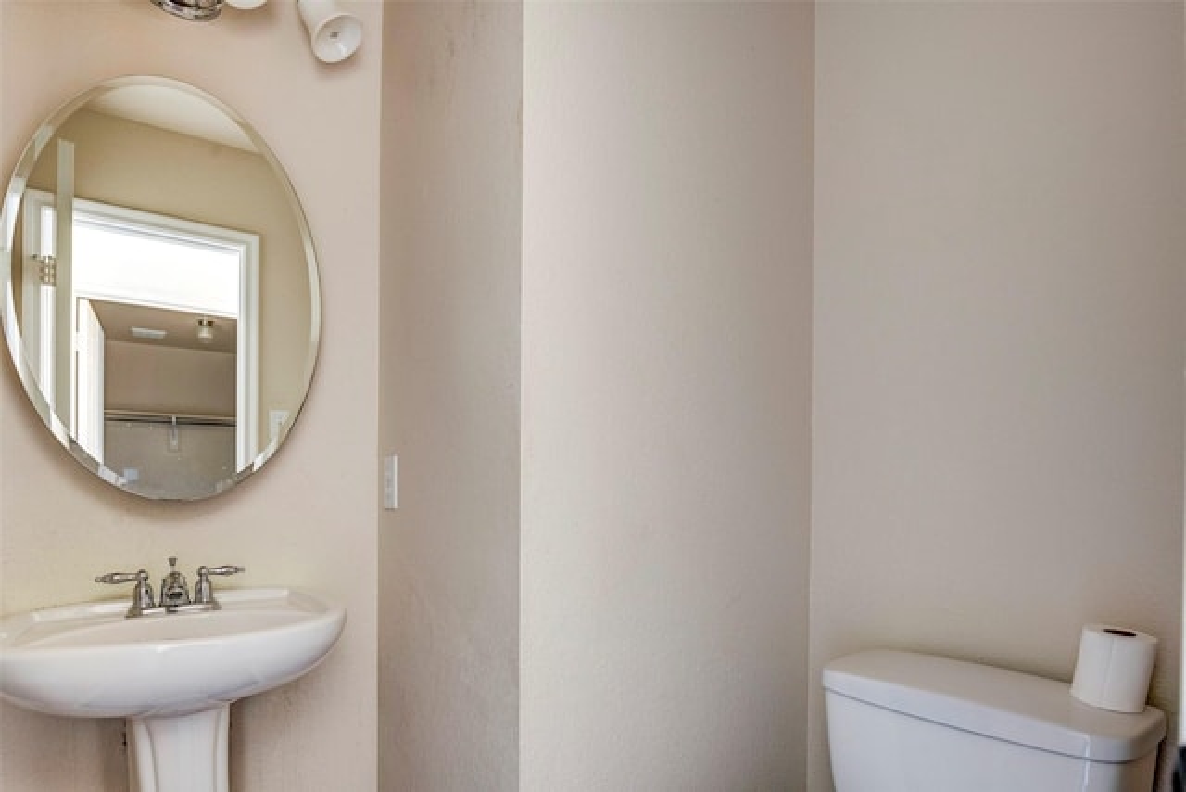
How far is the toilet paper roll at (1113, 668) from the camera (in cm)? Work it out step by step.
Endpoints: (1122, 627), (1105, 710)
Real size: about 12.2 cm
Apparent size = sqrt((1122 - 1105)^2 + (710 - 627)^2) = 85 px
Focal length: about 750 px
Depth = focal length * real size / apparent size = 750 * 12.2 / 85 = 107.6 cm
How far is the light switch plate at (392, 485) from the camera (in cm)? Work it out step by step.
Endpoints: (391, 454), (391, 510)
Real size: about 12.2 cm
Apparent size = 510 - 454 = 56 px
Depth = focal length * real size / apparent size = 750 * 12.2 / 56 = 163.4 cm
